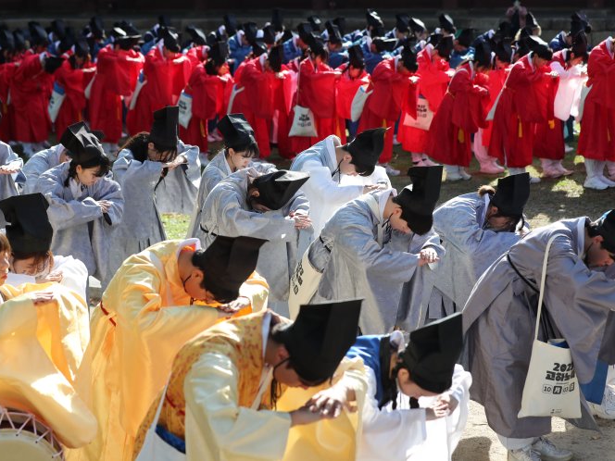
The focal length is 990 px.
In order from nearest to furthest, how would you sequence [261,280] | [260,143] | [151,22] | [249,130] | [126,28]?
[261,280]
[249,130]
[260,143]
[126,28]
[151,22]

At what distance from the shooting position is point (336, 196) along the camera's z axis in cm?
753

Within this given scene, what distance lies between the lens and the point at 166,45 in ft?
47.9

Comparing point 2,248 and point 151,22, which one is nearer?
point 2,248

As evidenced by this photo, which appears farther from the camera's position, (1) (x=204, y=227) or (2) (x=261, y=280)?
(1) (x=204, y=227)

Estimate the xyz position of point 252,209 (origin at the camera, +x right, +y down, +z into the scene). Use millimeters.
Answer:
(-369, -140, 6628)

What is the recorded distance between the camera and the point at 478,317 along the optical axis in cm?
558

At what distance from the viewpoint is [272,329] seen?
3781 millimetres

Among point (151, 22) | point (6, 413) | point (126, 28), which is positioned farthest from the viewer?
point (151, 22)

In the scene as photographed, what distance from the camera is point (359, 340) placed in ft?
13.8

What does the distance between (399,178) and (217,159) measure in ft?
18.6

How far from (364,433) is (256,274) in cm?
128

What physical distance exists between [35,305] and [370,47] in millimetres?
11487

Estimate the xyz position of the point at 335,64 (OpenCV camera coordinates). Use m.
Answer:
(0.44, -2.60, 15.48)

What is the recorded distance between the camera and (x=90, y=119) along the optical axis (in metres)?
15.3

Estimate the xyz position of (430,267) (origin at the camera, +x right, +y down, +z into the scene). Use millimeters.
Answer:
(727, 217, 5870)

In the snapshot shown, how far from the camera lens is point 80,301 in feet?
16.4

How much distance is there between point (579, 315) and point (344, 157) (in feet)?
9.50

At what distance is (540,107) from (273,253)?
5968 mm

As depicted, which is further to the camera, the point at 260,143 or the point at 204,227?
the point at 260,143

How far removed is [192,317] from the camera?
451 cm

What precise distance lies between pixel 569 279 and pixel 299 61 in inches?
371

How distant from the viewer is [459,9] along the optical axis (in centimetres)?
2143
